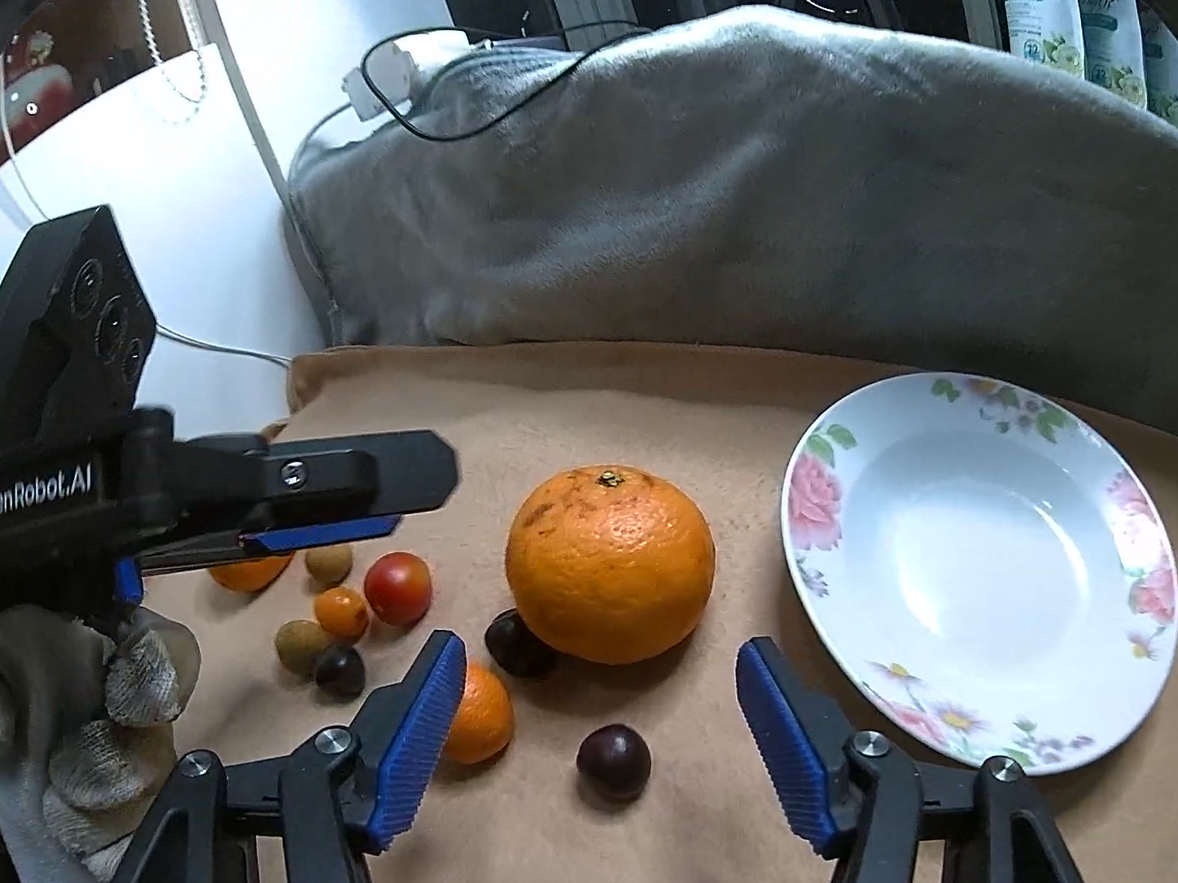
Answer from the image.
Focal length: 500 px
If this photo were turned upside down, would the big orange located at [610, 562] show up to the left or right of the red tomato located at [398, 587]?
left

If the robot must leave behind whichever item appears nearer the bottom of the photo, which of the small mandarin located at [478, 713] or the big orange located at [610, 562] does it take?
the big orange

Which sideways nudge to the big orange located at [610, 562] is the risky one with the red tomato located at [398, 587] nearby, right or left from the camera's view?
left

